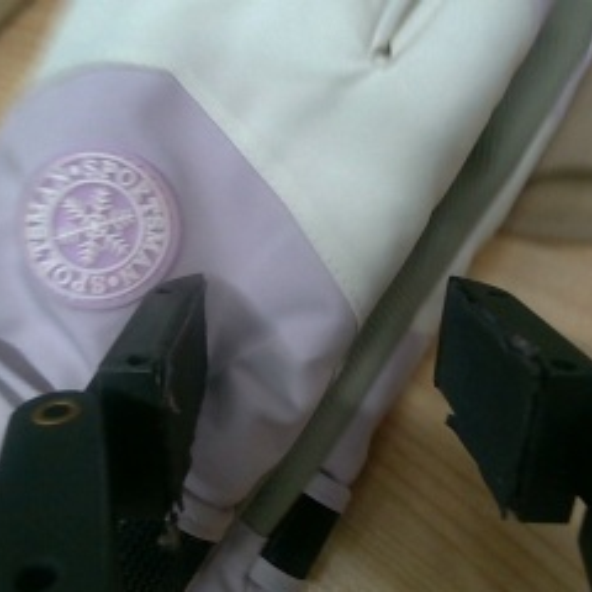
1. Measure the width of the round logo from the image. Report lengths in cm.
3.2 cm
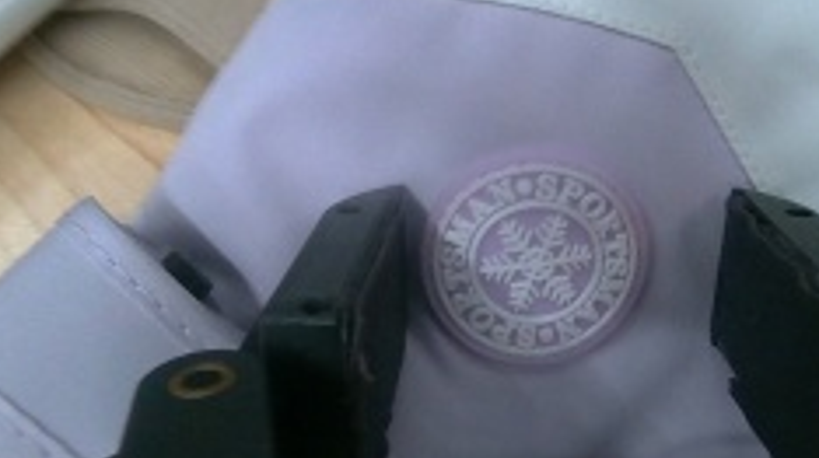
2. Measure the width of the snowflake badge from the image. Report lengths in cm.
2.5 cm
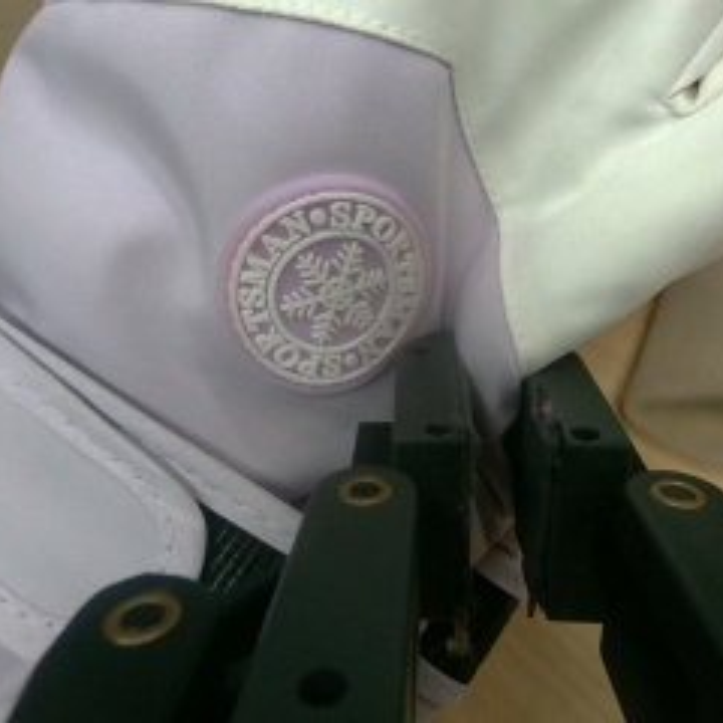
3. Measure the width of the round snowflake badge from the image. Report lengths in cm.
2.6 cm
